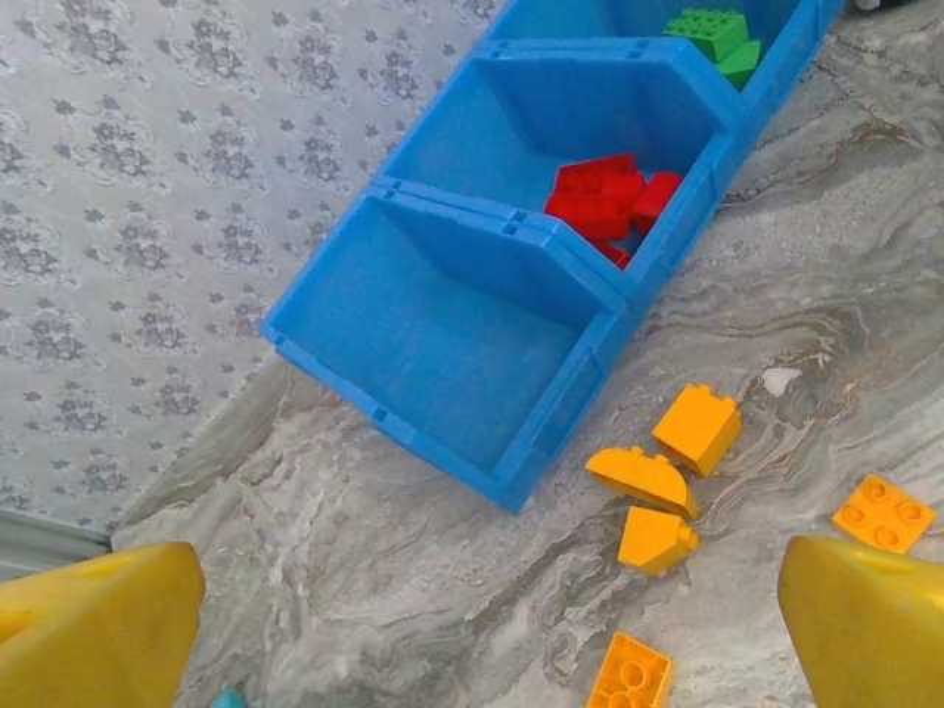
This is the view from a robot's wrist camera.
Is the tray at pixel (444, 317) positioned to the left or right of the gripper in this frame?
Left.
Does the TCP fall short of the tray at pixel (444, 317) after 7 inches along its heading? (yes/no)
Yes.
